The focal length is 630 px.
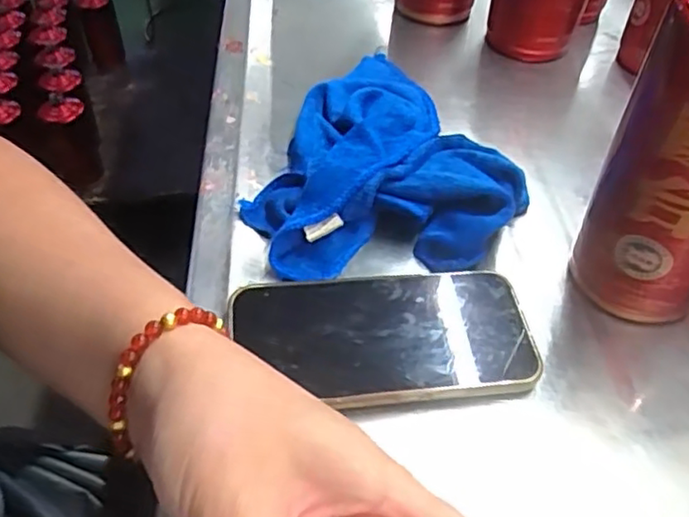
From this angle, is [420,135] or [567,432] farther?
[420,135]

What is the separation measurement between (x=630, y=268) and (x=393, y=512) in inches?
8.09

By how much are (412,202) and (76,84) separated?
104.5 centimetres

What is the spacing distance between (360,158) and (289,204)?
0.174 ft

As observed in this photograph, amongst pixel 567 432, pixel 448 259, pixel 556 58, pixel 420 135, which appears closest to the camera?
pixel 567 432

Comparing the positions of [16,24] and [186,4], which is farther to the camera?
[186,4]

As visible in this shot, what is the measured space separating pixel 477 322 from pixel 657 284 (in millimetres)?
96

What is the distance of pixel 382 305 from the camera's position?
1.147 ft

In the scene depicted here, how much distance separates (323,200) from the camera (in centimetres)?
38.0

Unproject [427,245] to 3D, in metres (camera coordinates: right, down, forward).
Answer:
(0.050, -0.008, 0.382)

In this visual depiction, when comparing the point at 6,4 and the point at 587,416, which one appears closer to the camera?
the point at 587,416

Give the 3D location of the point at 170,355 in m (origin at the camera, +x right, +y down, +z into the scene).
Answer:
(-0.060, 0.033, 0.220)

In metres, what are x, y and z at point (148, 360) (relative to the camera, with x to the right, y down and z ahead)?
(-0.068, 0.036, 0.223)

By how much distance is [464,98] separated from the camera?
513 mm

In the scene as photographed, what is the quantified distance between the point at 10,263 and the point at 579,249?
29.8cm

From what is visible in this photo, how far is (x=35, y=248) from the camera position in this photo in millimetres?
272

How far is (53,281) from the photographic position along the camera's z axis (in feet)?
0.85

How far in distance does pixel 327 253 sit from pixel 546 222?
15.1cm

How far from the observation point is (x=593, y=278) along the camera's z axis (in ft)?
1.17

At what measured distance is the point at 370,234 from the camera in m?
0.40

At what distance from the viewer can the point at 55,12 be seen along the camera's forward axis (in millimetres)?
1376

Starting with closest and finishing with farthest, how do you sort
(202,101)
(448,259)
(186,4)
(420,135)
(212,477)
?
(212,477) → (448,259) → (420,135) → (202,101) → (186,4)

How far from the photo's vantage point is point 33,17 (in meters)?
1.35
